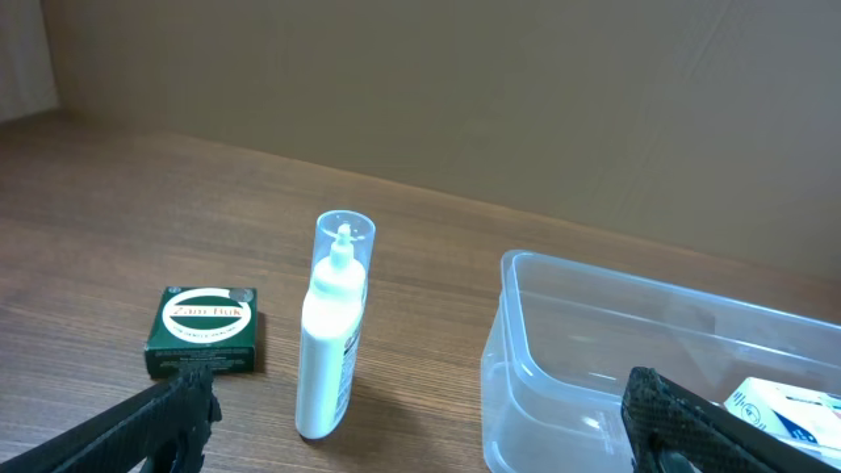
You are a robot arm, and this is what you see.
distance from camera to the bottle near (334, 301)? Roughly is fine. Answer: roughly 8 inches
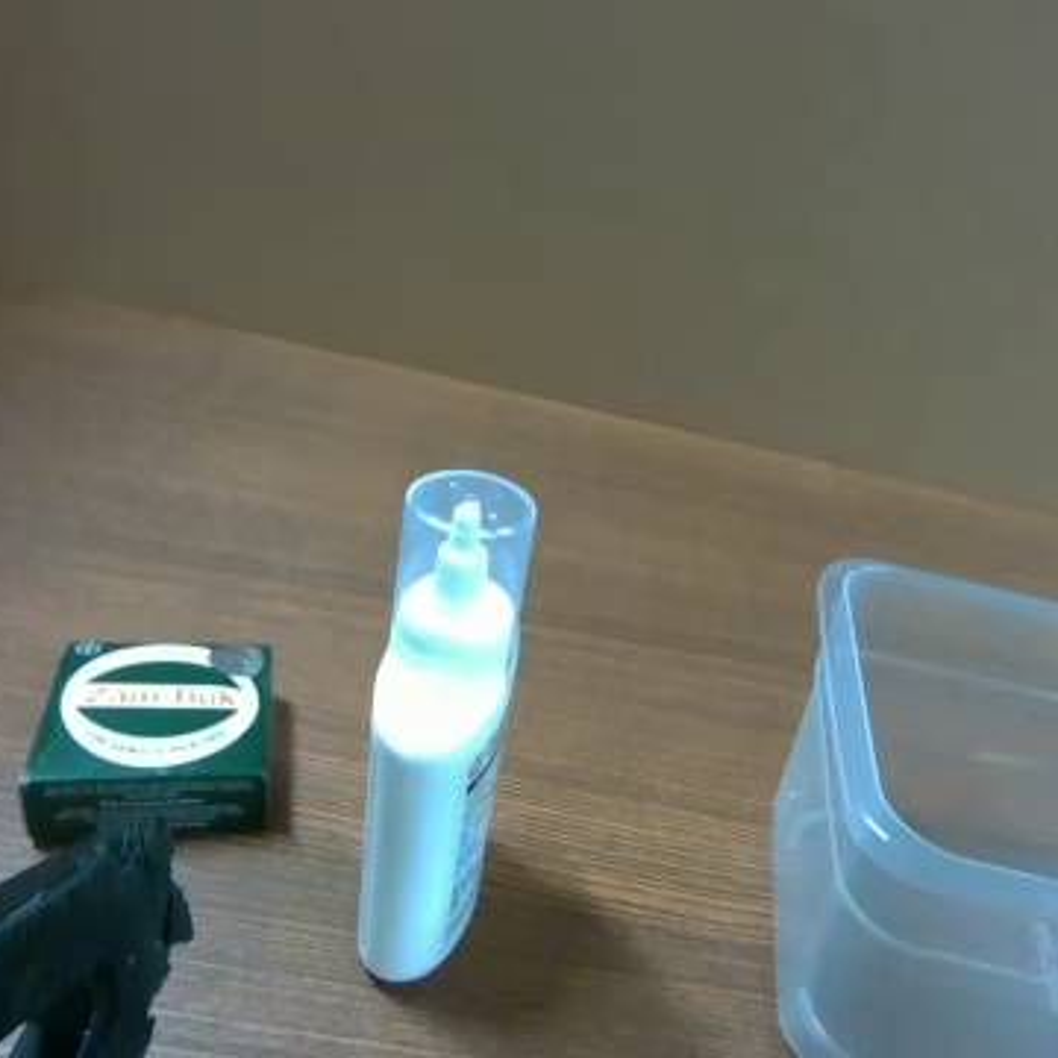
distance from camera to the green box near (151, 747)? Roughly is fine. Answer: roughly 11 inches
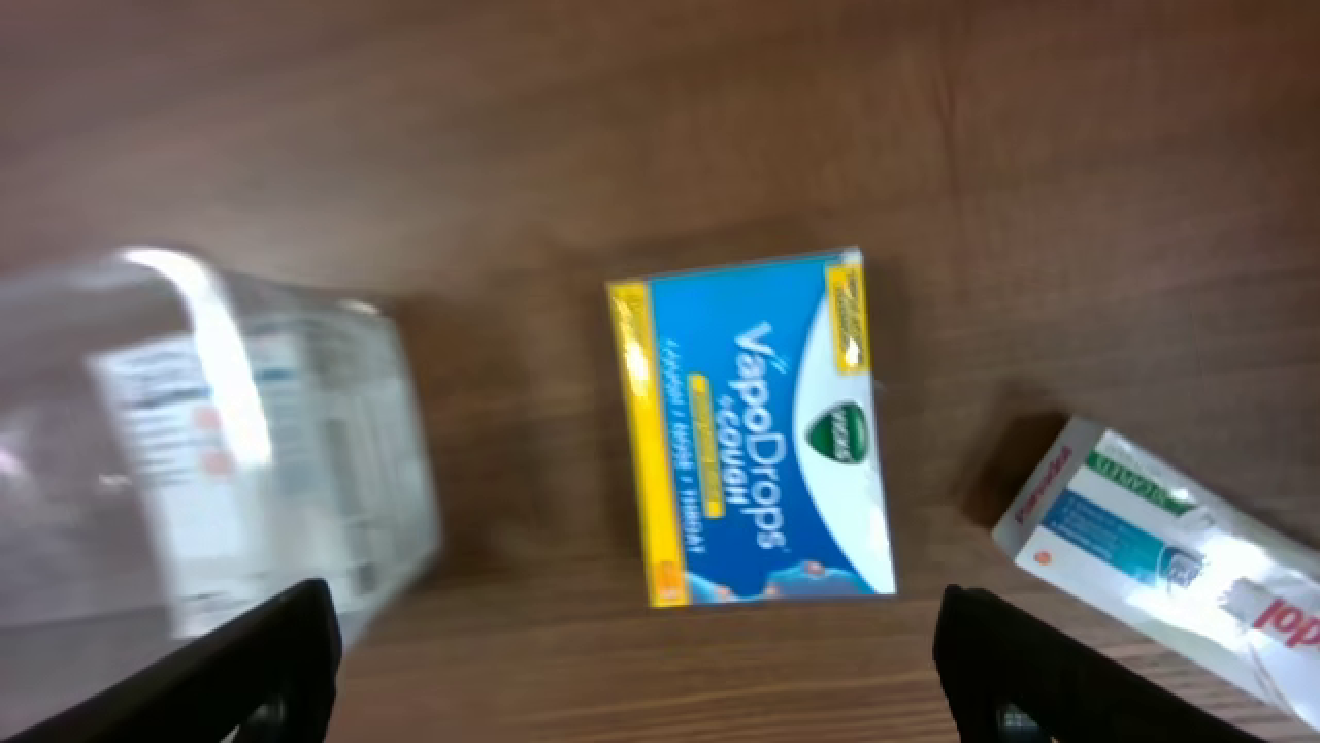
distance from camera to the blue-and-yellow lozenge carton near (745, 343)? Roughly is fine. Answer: roughly 8 inches
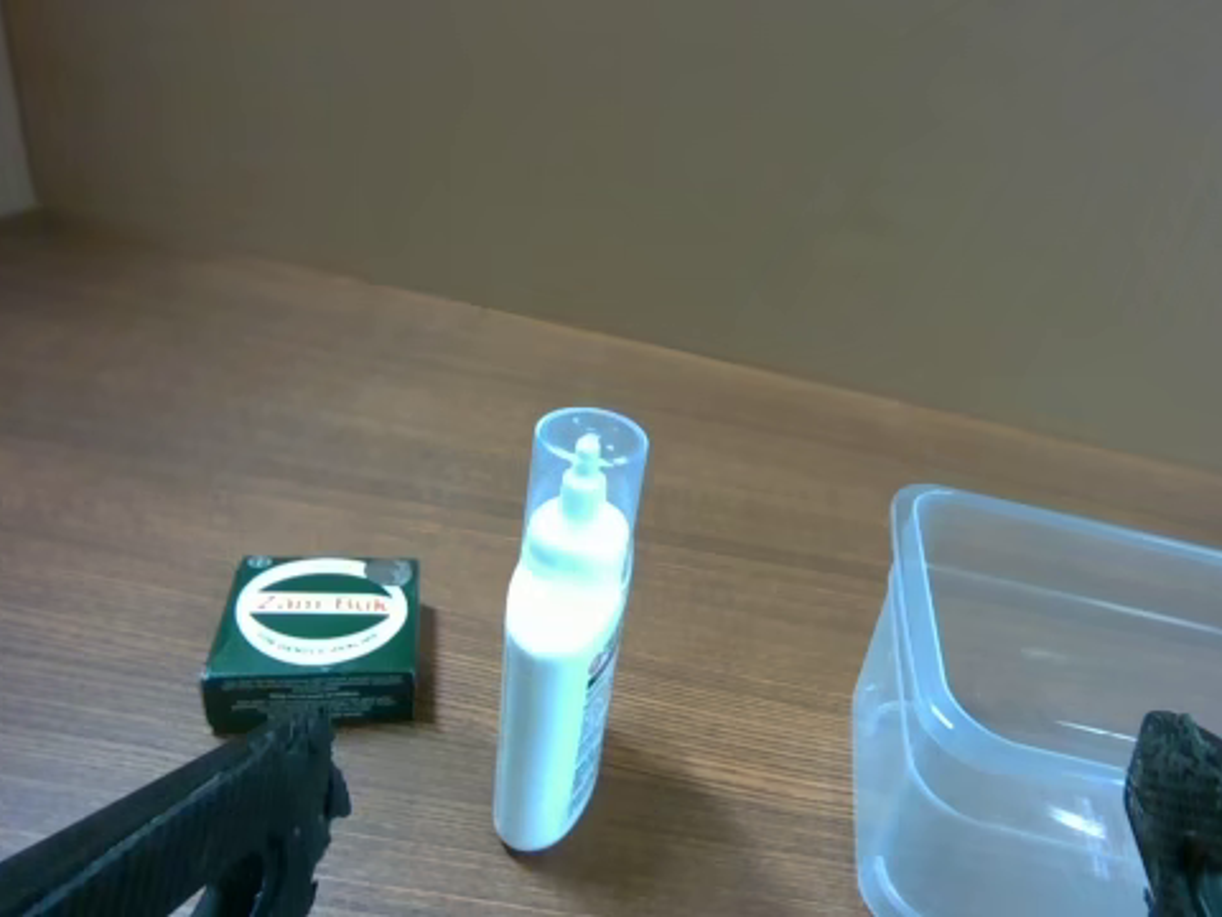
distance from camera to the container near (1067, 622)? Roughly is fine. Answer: roughly 13 inches
